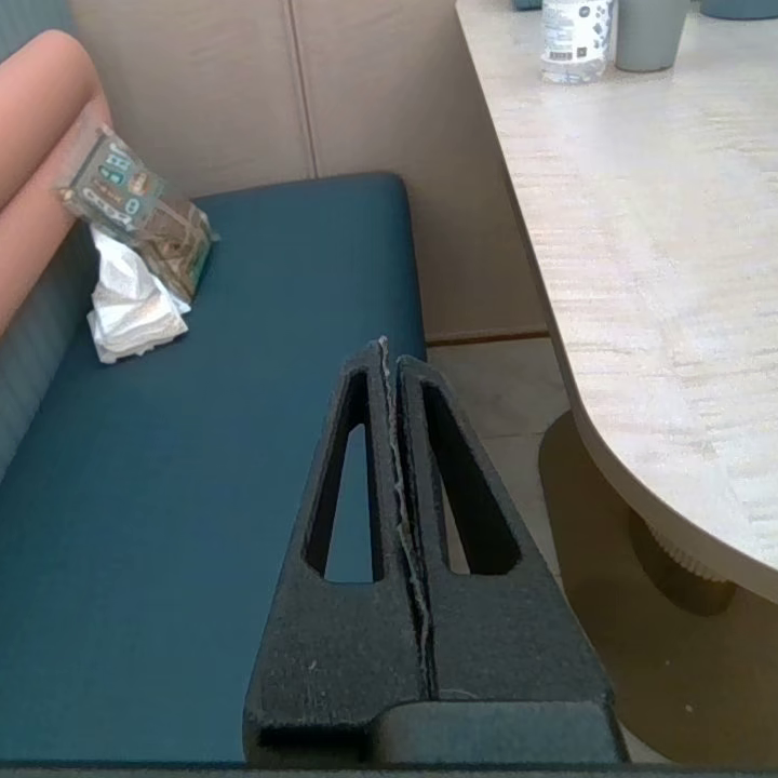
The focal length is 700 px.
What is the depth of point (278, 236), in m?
1.251
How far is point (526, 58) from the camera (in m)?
0.840
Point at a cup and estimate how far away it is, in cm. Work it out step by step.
Position in the image: (639, 44)
Edge pixels: (618, 36), (680, 36)
Size in pixels = 680 − 618 = 62 px
True size ≈ 6.2 cm
Depth = focal length × true size ÷ size in pixels = 700 × 6.2 ÷ 62 = 70.0 cm
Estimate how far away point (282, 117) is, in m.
1.400
